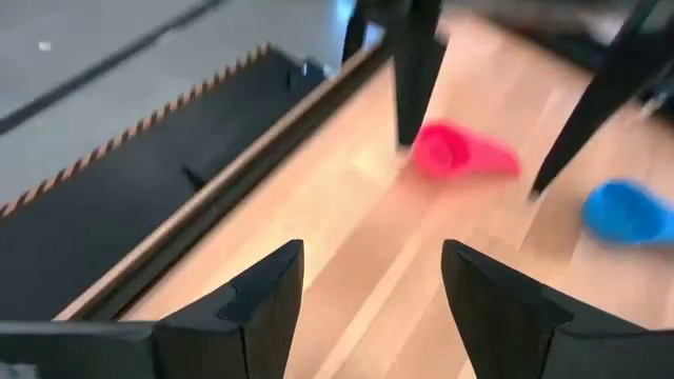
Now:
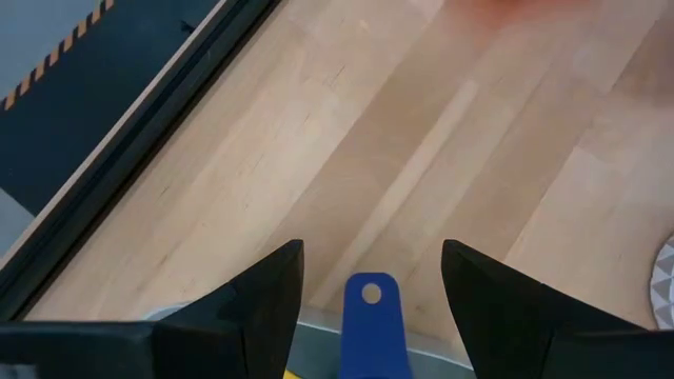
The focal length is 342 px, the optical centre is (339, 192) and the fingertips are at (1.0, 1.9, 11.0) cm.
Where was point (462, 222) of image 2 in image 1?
[411, 359]
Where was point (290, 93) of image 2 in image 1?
[273, 239]
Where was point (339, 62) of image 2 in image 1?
[315, 216]
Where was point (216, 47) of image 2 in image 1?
[219, 204]
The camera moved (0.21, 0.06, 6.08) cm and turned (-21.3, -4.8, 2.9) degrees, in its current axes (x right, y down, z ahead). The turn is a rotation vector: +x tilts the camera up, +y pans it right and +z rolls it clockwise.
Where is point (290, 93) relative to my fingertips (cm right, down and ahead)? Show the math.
Match in image 1: (273, 239)
Lens distortion: small
Corrected for the turn = (273, 239) rotated by (21.3, 4.8, -2.9) degrees = (301, 113)
Parallax in y = 113 - 93 = 20 px
Pixels from centre = 113 - 192 = -79 px
Depth = (focal length · move down - pixels from centre · move ahead) / parallax = (342 · 0.06 - (-79) · 6.08) / 20 = (20.52 - (-480.32)) / 20 = 500.84 / 20 = 25.0 cm
Right of the camera = (x - centre x) · depth / focal length = (290 - 339) · 25.0 / 342 = -3.6 cm
Down from the camera = (y - centre y) · depth / focal length = (93 - 192) · 25.0 / 342 = -7.2 cm
Offset = (right, down, depth) - fingertips = (-3.6, -7.2, 25.0) - (1.0, 1.9, 11.0) = (-4.6, -9.1, 14.0) cm
Is that point where the fingertips would close? no
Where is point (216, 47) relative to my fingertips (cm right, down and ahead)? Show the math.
Match in image 1: (219, 204)
Lens distortion: small
Corrected for the turn = (219, 204) rotated by (21.3, 4.8, -2.9) degrees = (242, 79)
Parallax in y = 79 - 47 = 32 px
Pixels from centre = 79 - 192 = -113 px
Depth = (focal length · move down - pixels from centre · move ahead) / parallax = (342 · 0.06 - (-113) · 6.08) / 32 = (20.52 - (-687.04)) / 32 = 707.56 / 32 = 22.1 cm
Right of the camera ≈ -8.1 cm
Down from the camera ≈ -9.5 cm
Offset = (right, down, depth) - fingertips = (-8.1, -9.5, 22.1) - (1.0, 1.9, 11.0) = (-9.1, -11.4, 11.1) cm
Is that point where the fingertips would close? no
